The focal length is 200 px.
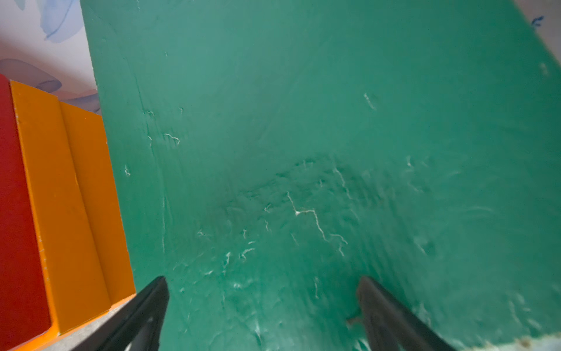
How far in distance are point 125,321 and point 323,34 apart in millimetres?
156

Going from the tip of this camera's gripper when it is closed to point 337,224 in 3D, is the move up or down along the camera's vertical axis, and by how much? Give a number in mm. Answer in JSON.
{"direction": "up", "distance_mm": 27}

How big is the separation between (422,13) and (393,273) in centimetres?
12.4

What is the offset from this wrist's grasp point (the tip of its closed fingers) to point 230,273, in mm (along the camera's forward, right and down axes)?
(22, -23, 4)

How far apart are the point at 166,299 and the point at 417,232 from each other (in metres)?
0.12

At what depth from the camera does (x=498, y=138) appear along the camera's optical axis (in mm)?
88

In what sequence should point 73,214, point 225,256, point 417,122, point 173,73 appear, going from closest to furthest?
point 417,122, point 225,256, point 173,73, point 73,214

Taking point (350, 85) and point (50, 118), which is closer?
point (350, 85)

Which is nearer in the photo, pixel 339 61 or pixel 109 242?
pixel 339 61

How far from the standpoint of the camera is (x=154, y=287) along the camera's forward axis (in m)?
0.09

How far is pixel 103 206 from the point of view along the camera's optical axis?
0.767 feet

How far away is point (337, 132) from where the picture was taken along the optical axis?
0.11 m

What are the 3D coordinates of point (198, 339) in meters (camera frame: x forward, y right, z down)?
(0.119, -0.042, 0.093)

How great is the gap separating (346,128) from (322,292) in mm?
82

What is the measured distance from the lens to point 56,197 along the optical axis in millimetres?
195

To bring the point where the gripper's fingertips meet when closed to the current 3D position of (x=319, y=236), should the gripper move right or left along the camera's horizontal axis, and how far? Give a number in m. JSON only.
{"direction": "right", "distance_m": 0.027}

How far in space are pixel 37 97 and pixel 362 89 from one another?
1.109 ft

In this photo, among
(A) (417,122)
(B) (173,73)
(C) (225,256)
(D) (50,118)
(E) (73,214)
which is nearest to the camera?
(A) (417,122)

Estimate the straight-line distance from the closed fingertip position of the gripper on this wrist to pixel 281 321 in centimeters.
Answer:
2.6

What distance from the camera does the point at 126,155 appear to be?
148mm

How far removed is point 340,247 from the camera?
0.335 ft

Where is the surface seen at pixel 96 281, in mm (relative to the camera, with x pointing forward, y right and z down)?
(192, -167, 96)

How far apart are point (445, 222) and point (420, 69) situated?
0.233 feet

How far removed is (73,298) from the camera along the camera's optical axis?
0.560ft

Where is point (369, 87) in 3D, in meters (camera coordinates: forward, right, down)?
(0.105, 0.055, -0.044)

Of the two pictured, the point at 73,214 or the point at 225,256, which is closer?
the point at 225,256

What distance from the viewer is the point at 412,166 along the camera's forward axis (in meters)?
0.10
